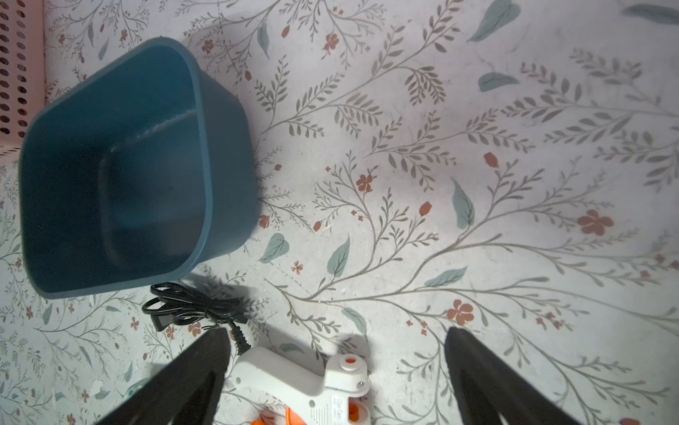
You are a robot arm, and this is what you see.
**What is the current distance between the fingertips and the white glue gun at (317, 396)? Answer in a sentence.**
Measured from the fingertips, the white glue gun is 10.8 cm away.

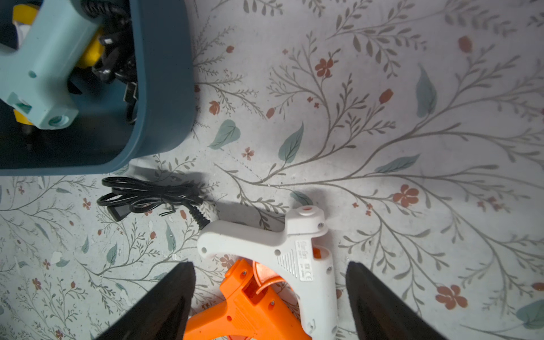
**What is the current distance between the fingertips and the orange hot melt glue gun at (254, 314)? Answer in a sentence.**
Measured from the fingertips, the orange hot melt glue gun at (254, 314) is 9.3 cm away.

